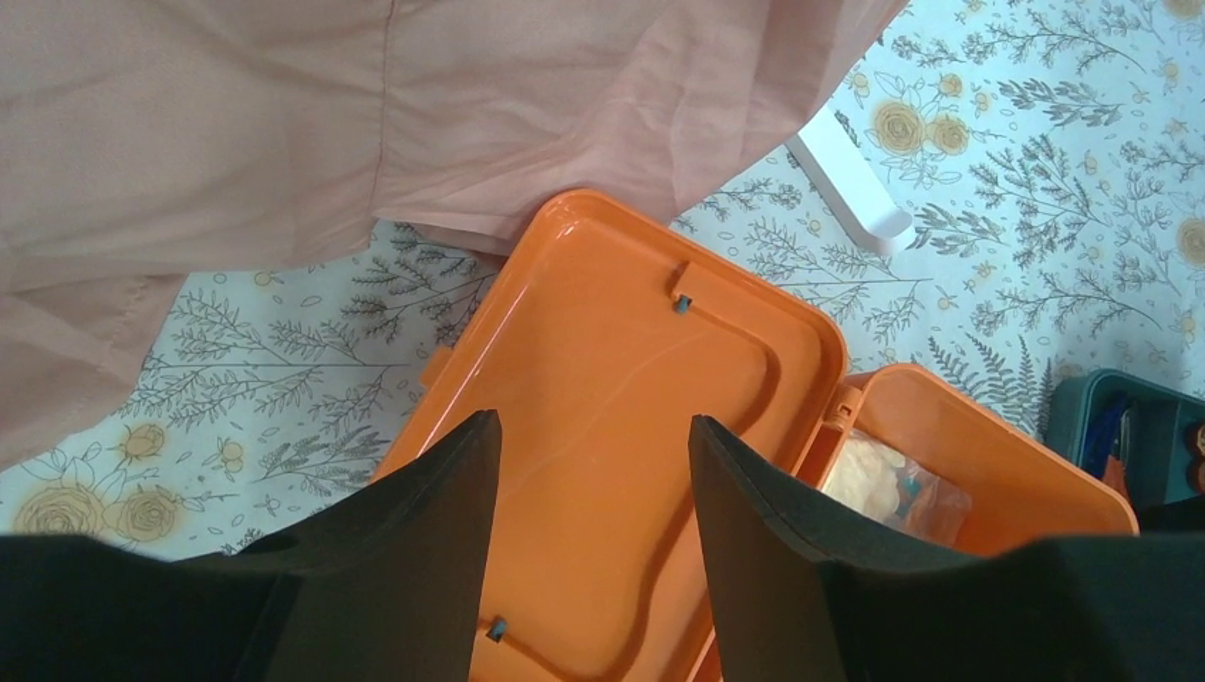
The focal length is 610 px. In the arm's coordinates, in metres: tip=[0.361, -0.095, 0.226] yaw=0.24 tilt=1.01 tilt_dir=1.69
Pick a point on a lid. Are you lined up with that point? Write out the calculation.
Lid: pixel (630, 337)
Going straight down, the gripper lands at: (544, 424)
Gap right in the image ~ 0.041 m
Gap up in the image ~ 0.042 m
Image right, in the arm's axes = (cos(yaw), sin(yaw)) = (cos(0.24), sin(0.24)) = (0.971, 0.238)
Image up, in the arm's axes = (-sin(yaw), cos(yaw)) = (-0.238, 0.971)
Move = gap right * image right + gap up * image up = 0.041 * (0.971, 0.238) + 0.042 * (-0.238, 0.971) = (0.030, 0.051) m
Target = tip + move = (0.361, -0.095) + (0.030, 0.051) = (0.391, -0.044) m
Distance to move = sqrt(0.030**2 + 0.051**2) = 0.059 m
Lined up (within 0.02 m)? 0.059 >= 0.02, so no
